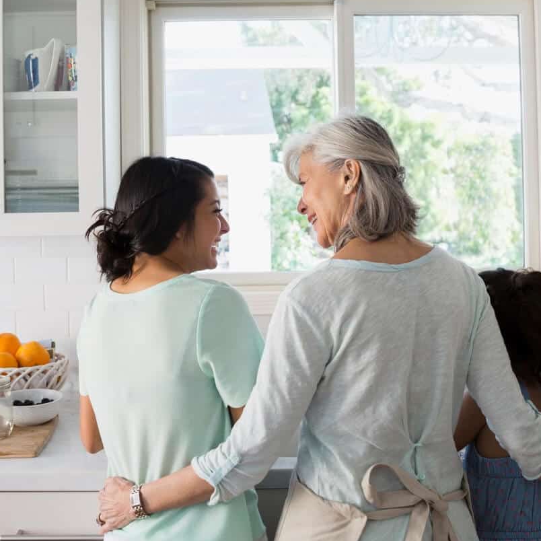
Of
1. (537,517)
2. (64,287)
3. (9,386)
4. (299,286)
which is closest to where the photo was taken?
(299,286)

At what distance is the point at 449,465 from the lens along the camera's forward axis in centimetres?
102

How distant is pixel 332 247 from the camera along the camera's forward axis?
1096 mm

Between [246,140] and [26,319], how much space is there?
946 millimetres

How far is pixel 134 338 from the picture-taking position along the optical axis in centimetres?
103

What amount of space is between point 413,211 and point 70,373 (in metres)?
1.47

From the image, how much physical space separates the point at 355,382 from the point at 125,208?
479 mm

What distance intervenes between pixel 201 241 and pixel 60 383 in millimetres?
905

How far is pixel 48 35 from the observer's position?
1.86m

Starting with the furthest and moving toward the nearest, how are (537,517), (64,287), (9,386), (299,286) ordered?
1. (64,287)
2. (9,386)
3. (537,517)
4. (299,286)

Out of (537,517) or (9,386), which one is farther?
(9,386)

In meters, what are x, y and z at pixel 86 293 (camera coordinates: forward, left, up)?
(2.16, 0.60, -0.08)

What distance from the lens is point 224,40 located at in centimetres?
223

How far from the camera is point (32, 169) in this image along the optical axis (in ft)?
6.18

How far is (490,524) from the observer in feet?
3.95

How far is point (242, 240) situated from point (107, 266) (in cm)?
118

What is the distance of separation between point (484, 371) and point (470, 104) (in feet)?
4.84

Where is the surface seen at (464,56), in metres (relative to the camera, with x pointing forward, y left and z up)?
(2.22, -0.66, 0.72)

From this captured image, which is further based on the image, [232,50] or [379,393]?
[232,50]

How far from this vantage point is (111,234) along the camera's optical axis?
1105mm

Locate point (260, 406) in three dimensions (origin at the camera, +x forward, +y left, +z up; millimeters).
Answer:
(940, 15, -193)

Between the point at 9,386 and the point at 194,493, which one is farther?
the point at 9,386

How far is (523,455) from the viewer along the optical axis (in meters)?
1.03
